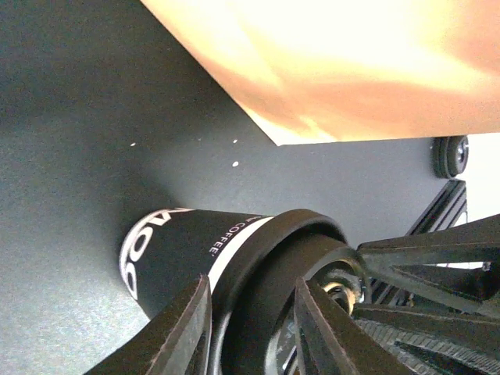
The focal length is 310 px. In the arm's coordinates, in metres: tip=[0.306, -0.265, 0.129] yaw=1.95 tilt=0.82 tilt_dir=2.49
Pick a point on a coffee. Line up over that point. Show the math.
Coffee: pixel (175, 250)
Spot straight below the gripper: (242, 291)
Offset right in the picture ≈ 0.001 m
Offset up in the picture ≈ 0.004 m
Picture right, in the arm's axes = (cos(yaw), sin(yaw)) = (cos(1.95), sin(1.95)) = (-0.370, 0.929)
Picture up, in the arm's axes = (-sin(yaw), cos(yaw)) = (-0.929, -0.370)
Move = offset right · picture right + offset up · picture up = 0.001 · (-0.370, 0.929) + 0.004 · (-0.929, -0.370) = (-0.004, -0.001) m
Target = tip + move = (0.306, -0.265) + (-0.004, -0.001) = (0.302, -0.266) m
Distance to move = √((-0.004)² + (-0.001)²) = 0.004 m
Lined up to begin with (within 0.02 m)? 0.004 < 0.02, so yes
